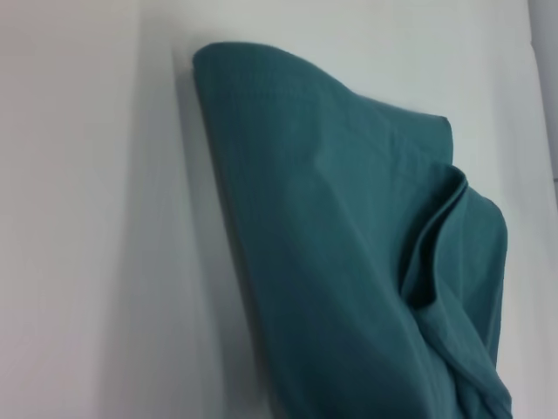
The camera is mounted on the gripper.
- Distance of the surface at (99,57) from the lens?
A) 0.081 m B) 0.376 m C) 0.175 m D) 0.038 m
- C
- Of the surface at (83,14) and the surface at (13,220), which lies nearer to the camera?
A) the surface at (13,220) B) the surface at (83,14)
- A
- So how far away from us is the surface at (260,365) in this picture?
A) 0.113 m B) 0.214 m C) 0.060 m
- B
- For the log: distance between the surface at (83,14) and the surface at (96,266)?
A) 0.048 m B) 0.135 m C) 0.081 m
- C
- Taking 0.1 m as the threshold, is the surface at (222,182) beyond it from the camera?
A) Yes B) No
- A
